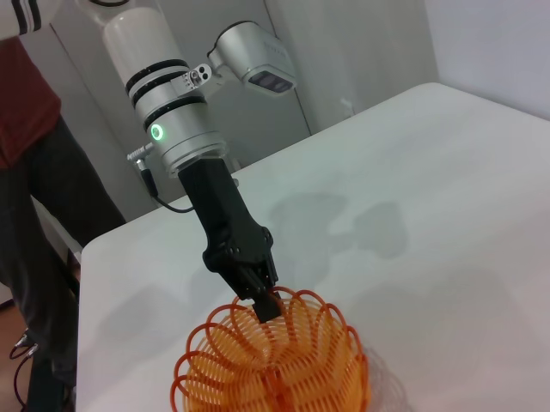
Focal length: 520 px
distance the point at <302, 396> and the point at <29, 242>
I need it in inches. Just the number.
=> 47.0
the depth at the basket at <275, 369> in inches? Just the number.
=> 16.6
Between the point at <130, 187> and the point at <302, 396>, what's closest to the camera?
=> point at <302, 396>
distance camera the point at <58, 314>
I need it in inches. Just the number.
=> 59.9
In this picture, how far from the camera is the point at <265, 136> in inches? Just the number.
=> 90.8
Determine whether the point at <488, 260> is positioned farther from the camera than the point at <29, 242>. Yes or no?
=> no
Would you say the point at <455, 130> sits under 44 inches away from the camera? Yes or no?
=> yes
